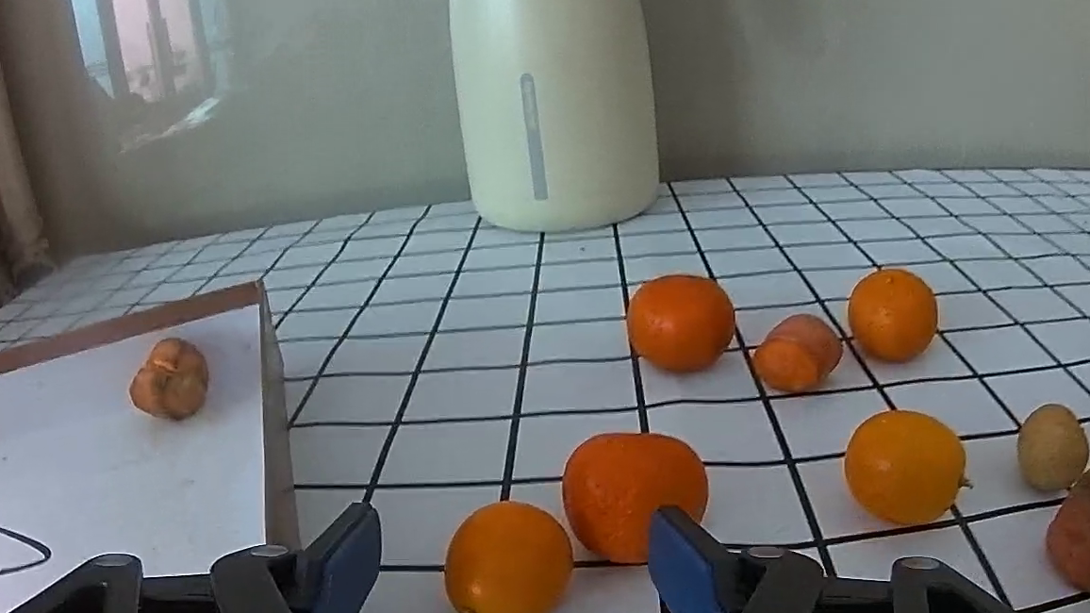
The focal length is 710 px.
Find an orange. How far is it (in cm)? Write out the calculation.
Location: (617, 479)
Edge pixels: (563, 497), (707, 497)
Size in pixels = 707 - 563 = 144 px
Physical size ~ 3.9 cm
Distance from the camera = focal length * physical size / size in pixels = 710 * 3.9 / 144 = 19.2 cm
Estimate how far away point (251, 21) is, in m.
0.530
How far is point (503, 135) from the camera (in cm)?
42.4
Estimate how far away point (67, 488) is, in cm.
24.5
